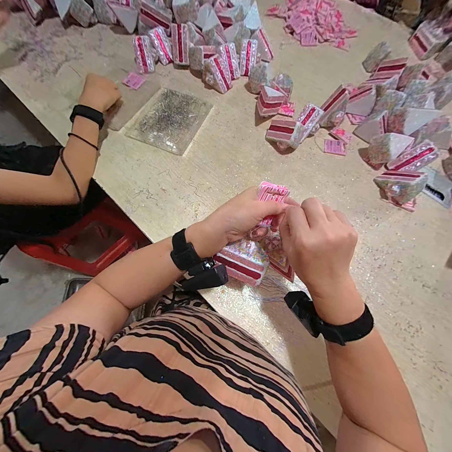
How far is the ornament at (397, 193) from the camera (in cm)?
45.1
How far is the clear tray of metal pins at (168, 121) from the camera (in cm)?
54.9
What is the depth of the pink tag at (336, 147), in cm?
52.7
